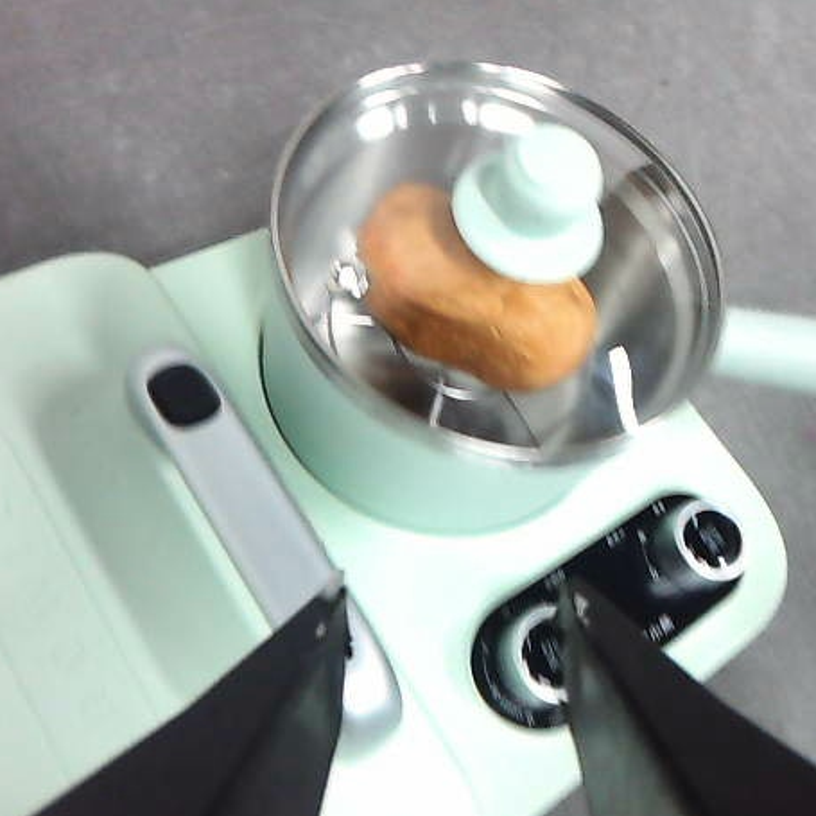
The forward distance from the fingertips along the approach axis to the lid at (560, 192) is 14.1 centimeters.
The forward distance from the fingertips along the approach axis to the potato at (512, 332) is 16.1 centimeters.
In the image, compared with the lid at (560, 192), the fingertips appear lower.
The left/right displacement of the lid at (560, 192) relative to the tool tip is 2.9 centimeters right.
